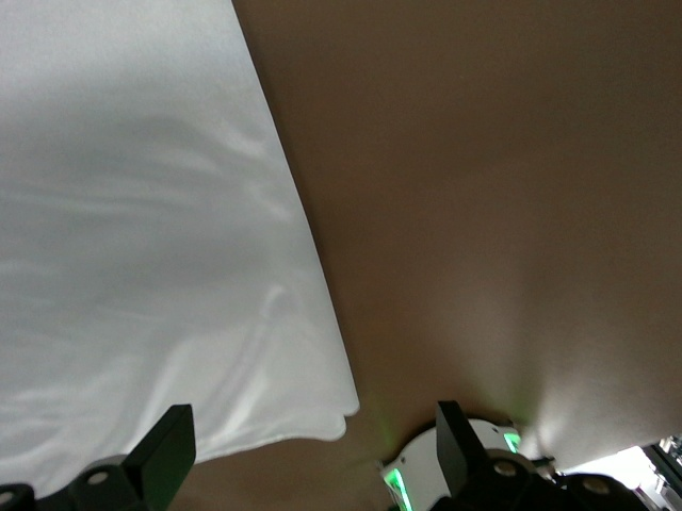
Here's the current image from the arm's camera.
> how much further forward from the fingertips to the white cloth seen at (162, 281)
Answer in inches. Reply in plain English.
6.9 in in the pointing direction.
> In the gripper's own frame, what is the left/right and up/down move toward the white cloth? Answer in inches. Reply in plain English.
5.3 in left and 0.8 in up.
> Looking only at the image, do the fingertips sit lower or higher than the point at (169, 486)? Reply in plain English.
The fingertips are higher in the image.
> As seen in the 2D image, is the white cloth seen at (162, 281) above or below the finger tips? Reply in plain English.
The white cloth seen at (162, 281) appears above the finger tips in the 2D image.
